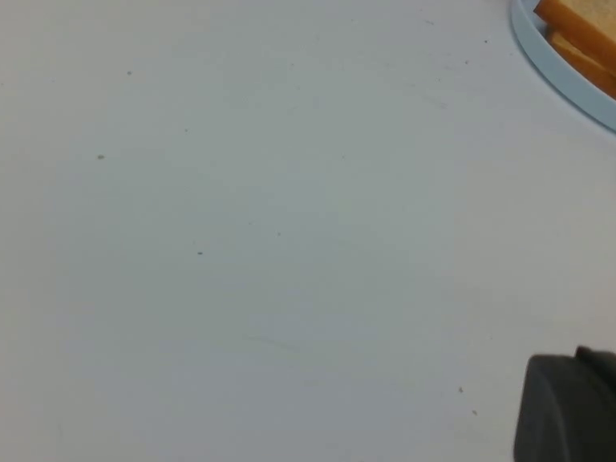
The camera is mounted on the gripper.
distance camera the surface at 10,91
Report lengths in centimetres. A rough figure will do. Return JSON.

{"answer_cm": 28}

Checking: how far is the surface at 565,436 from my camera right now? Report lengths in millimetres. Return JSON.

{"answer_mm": 96}

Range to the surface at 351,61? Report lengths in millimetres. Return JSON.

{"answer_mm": 391}

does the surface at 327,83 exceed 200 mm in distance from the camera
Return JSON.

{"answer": true}

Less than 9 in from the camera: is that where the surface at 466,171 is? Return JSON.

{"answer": false}

